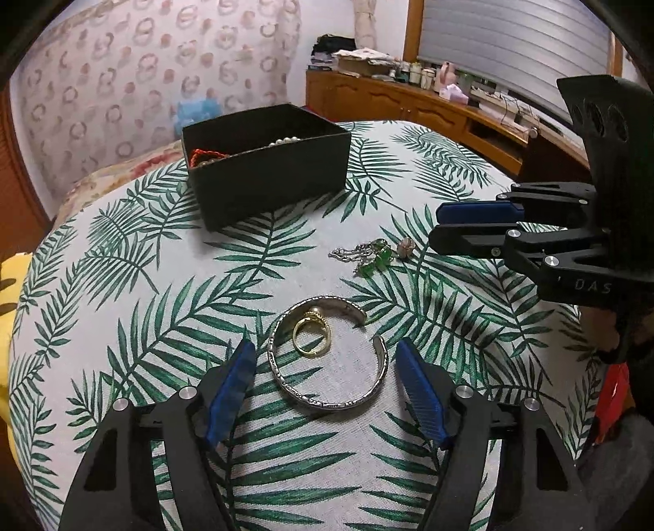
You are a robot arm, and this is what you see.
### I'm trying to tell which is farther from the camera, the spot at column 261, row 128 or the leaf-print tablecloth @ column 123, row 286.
The spot at column 261, row 128.

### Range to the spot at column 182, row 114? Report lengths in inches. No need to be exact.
54 in.

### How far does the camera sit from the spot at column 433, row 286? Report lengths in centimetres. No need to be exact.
16 cm.

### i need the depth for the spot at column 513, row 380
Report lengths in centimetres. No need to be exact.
12 cm.

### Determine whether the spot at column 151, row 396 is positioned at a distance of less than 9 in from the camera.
Yes.

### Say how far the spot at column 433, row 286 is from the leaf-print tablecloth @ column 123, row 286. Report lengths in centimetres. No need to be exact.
22 cm.

